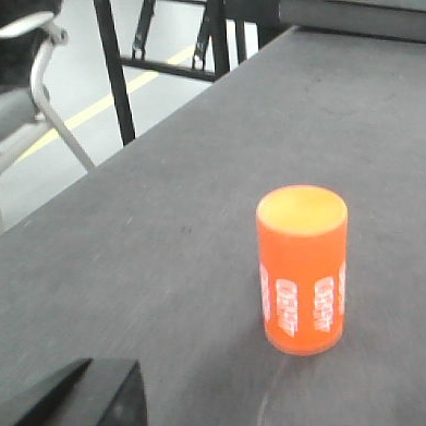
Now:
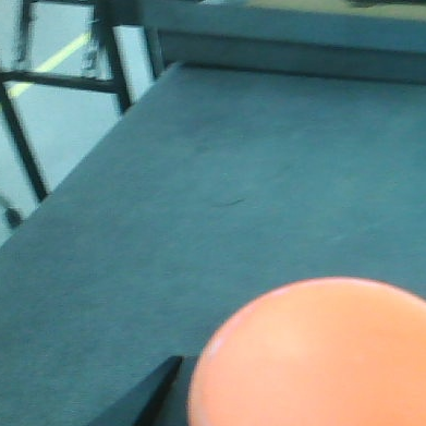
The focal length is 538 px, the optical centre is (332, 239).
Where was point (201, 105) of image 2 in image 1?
[314, 54]
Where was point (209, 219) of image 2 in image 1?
[328, 120]
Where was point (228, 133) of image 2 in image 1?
[340, 72]
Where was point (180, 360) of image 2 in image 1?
on the gripper
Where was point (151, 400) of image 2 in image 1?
on the gripper
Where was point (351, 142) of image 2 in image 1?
out of view
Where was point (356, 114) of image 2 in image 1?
out of view
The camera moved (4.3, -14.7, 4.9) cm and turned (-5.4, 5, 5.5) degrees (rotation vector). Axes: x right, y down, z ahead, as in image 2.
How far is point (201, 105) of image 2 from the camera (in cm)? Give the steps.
In image 1: (314, 54)
Lens distortion: small
Corrected for the turn = (314, 54) rotated by (5.4, -5, -5.5) degrees = (244, -2)
Parallax in y = -2 - 105 = -107 px
Pixels from centre = -2 - 239 = -241 px
Depth = (focal length * move down - pixels from centre * move ahead) / parallax = (538 * (-14.7) - (-241) * 4.9) / (-107) = (-7908.6 - (-1180.9)) / (-107) = -6727.7 / (-107) = 62.9 cm
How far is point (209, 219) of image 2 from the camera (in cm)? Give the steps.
In image 1: (328, 120)
Lens distortion: small
Corrected for the turn = (328, 120) rotated by (5.4, -5, -5.5) degrees = (266, 68)
Parallax in y = 68 - 219 = -151 px
Pixels from centre = 68 - 239 = -171 px
Depth = (focal length * move down - pixels from centre * move ahead) / parallax = (538 * (-14.7) - (-171) * 4.9) / (-151) = (-7908.6 - (-837.9)) / (-151) = -7070.7 / (-151) = 46.8 cm
